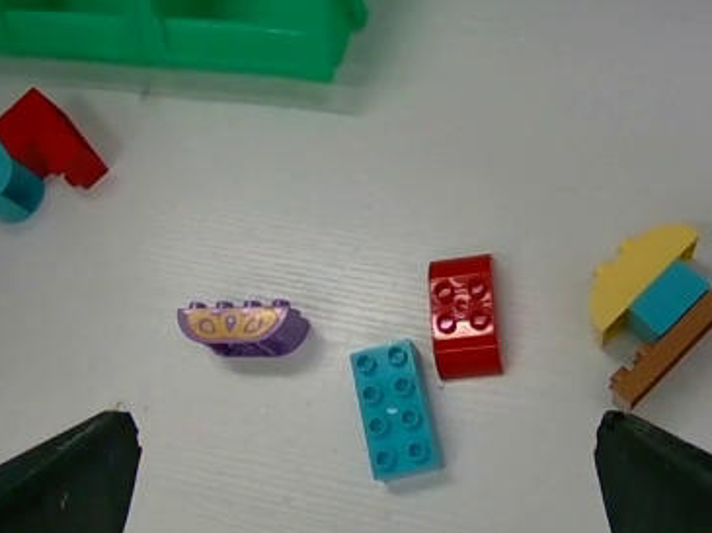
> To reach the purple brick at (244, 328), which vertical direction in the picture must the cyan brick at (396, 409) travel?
up
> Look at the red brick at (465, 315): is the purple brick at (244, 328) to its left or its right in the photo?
left
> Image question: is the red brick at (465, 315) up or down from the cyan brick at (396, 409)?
up
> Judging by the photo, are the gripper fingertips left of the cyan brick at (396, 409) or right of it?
left
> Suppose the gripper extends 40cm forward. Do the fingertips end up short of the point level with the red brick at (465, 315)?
No.
